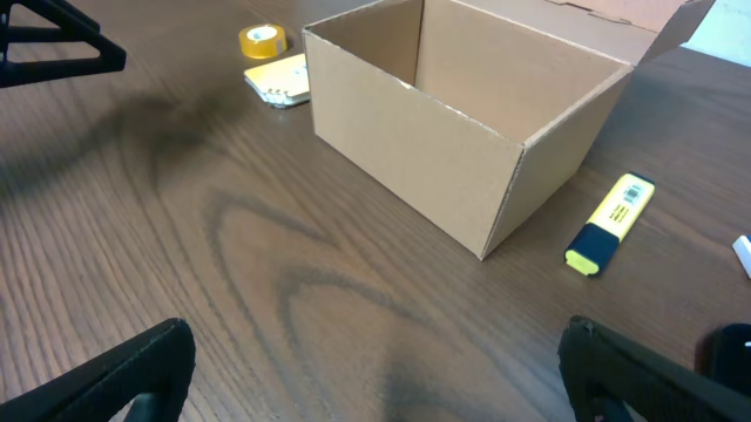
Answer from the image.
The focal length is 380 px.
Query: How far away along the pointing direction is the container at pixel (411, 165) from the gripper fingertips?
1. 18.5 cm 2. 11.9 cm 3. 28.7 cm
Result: 1. 18.5 cm
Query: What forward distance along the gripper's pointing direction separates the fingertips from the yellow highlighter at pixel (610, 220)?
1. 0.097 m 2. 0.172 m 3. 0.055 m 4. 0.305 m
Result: 2. 0.172 m
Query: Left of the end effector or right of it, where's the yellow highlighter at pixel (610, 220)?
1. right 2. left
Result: 1. right
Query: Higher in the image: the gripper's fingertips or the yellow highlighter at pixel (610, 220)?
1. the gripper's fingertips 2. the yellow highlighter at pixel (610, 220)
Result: 2. the yellow highlighter at pixel (610, 220)
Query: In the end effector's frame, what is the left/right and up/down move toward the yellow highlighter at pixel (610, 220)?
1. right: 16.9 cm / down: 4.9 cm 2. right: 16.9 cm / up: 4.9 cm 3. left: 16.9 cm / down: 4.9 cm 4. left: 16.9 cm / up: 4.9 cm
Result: 1. right: 16.9 cm / down: 4.9 cm
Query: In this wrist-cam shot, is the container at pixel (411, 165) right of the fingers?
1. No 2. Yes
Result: 2. Yes
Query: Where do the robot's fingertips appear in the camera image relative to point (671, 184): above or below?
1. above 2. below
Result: 2. below
